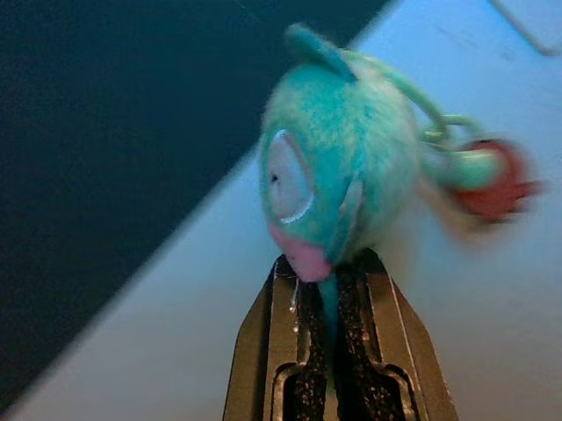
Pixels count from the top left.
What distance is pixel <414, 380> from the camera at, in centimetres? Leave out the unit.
6.1
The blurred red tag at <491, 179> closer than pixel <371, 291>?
no
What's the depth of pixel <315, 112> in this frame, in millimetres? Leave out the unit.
75
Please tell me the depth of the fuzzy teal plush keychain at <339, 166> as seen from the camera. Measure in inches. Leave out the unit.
2.8
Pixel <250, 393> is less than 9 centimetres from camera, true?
yes
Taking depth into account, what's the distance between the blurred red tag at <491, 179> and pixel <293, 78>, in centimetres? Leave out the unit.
7.1
